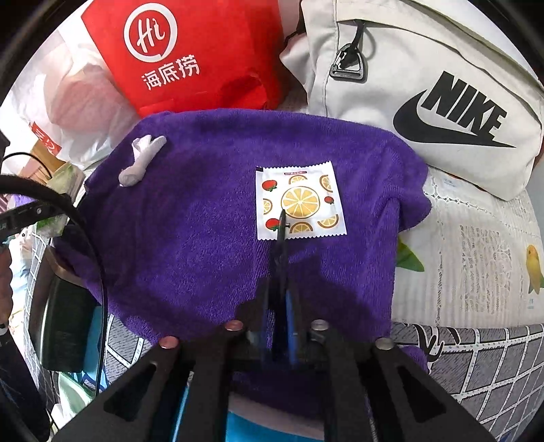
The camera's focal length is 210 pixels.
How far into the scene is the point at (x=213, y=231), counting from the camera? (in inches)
I'd say 6 in.
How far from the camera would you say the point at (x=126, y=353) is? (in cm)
I'd say 12 cm.
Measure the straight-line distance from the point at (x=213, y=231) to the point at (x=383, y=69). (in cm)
19 cm
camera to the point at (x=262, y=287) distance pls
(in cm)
The point at (x=262, y=287) sits about 11 cm away.
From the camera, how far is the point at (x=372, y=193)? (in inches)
The depth is 5 in.
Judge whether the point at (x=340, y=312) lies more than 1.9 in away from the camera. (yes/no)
Yes
